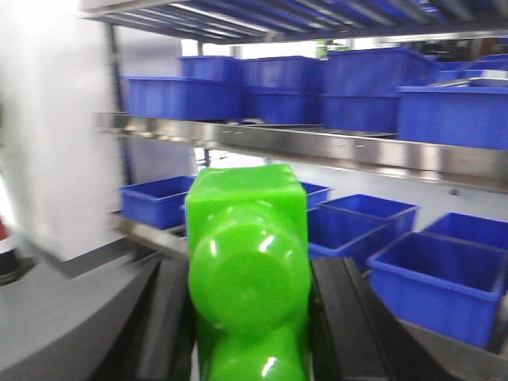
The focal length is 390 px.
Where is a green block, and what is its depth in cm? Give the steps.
Position in the image: (247, 269)
Edge pixels: (188, 276), (311, 271)
Span in pixels = sqrt((311 - 188)^2 + (276 - 271)^2) = 123 px
True span ≈ 3.1 cm
Distance from the camera = focal length * true span / span in pixels = 390 * 3.1 / 123 = 9.8 cm
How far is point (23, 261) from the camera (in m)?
2.38
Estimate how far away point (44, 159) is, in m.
1.99
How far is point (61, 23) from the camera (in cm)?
189.3
